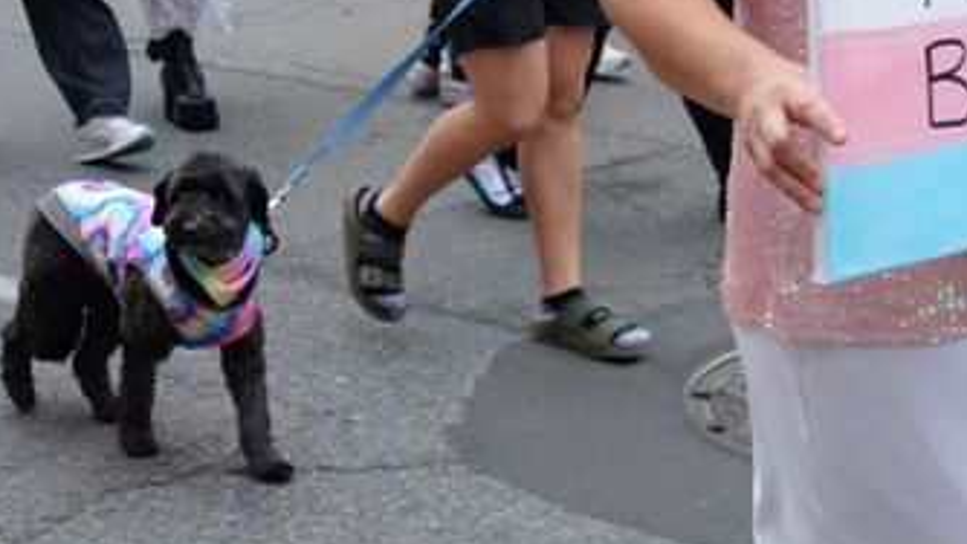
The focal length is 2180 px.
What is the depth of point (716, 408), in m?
4.375
